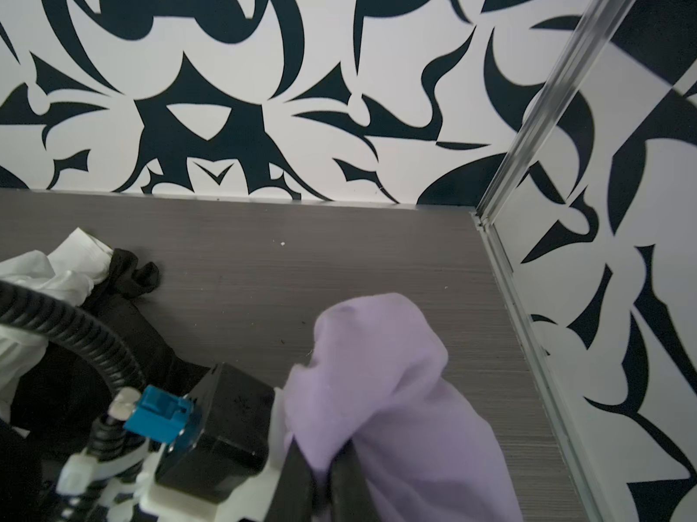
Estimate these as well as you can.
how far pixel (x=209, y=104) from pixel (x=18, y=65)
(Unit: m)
Approximately 0.309 meters.
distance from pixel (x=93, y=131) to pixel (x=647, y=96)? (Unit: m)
I get 0.863 meters.
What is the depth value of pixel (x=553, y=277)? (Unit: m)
I'd estimate 0.518 meters.
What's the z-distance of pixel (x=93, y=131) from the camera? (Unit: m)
Approximately 0.527 meters.
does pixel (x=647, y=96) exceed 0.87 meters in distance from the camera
No.
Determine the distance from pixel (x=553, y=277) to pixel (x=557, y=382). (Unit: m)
Best guess: 0.157 meters.
